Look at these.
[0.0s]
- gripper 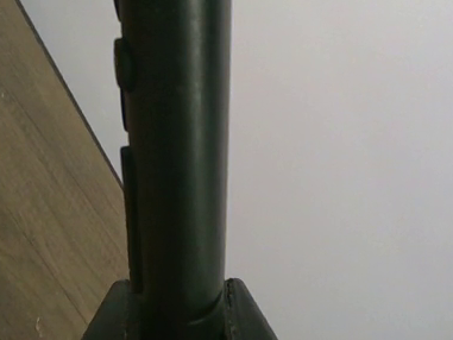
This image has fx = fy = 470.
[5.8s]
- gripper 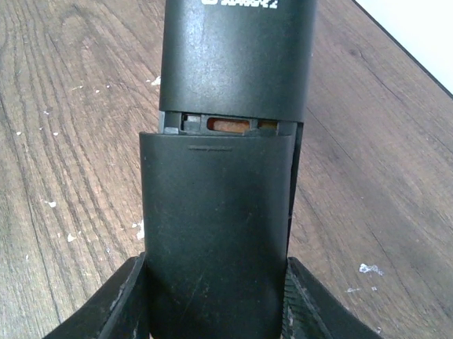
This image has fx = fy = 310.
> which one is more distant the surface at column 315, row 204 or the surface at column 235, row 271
the surface at column 315, row 204
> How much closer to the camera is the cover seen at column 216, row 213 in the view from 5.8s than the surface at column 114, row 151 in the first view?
18.3 inches
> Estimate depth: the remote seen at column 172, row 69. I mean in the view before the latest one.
roughly 2.1 inches
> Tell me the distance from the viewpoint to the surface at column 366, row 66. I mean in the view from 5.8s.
roughly 16.6 inches
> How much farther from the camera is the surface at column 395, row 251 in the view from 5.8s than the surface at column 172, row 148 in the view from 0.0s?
9.1 inches
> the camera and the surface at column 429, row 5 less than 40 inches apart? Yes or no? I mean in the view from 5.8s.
yes
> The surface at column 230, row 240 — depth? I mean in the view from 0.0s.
roughly 23.3 inches
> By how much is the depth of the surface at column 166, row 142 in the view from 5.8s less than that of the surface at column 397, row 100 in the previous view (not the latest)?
16.4 inches
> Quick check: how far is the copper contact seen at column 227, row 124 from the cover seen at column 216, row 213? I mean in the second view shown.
roughly 0.9 inches
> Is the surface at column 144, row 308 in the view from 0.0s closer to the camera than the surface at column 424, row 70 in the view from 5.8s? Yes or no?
yes
